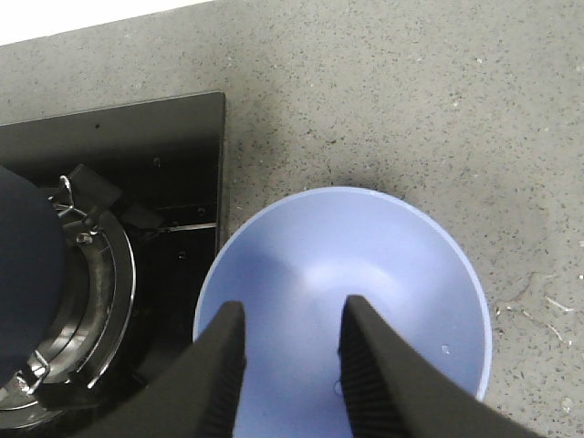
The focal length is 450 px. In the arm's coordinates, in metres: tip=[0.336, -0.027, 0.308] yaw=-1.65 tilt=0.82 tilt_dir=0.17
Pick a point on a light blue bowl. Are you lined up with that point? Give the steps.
Light blue bowl: pixel (323, 245)
Where the gripper would land if lowered vertically: (372, 376)
Offset right in the picture ≈ -0.020 m
Offset up in the picture ≈ 0.078 m
Picture right, in the arm's axes = (cos(yaw), sin(yaw)) = (cos(-1.65), sin(-1.65)) = (-0.079, -0.997)
Picture up, in the arm's axes = (-sin(yaw), cos(yaw)) = (0.997, -0.079)
Move = offset right * picture right + offset up * picture up = -0.020 * (-0.079, -0.997) + 0.078 * (0.997, -0.079) = (0.079, 0.014) m
Target = tip + move = (0.336, -0.027) + (0.079, 0.014) = (0.415, -0.013) m
Length of the move = sqrt(0.079^2 + 0.014^2) = 0.080 m
Lined up (within 0.02 m)? 0.080 >= 0.02, so no
